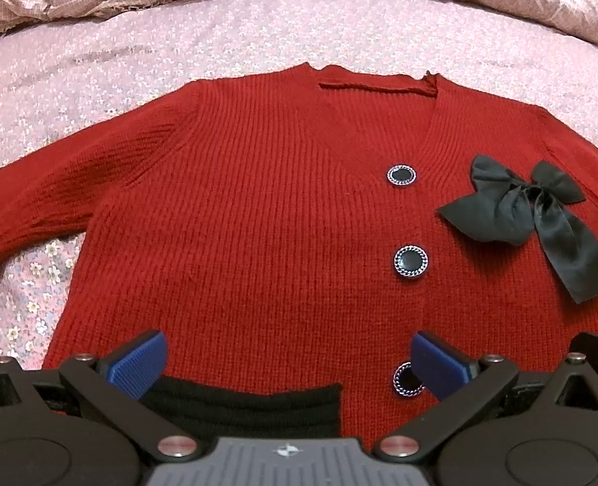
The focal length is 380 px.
Prompt: does point (534, 51) sit further than 40 cm away from the lens
Answer yes or no.
Response: Yes.

Prompt: Check whether the distance from the camera to point (301, 303) is below 35 cm. Answer yes or no.
Response: Yes.

Prompt: Which is at less depth: point (368, 370) or point (591, 184)?
Response: point (368, 370)

Prompt: Estimate depth: point (214, 373). Answer in cm.
Response: 19.1

Prompt: How far back from the lens is point (309, 246), in cm?
Response: 23.2

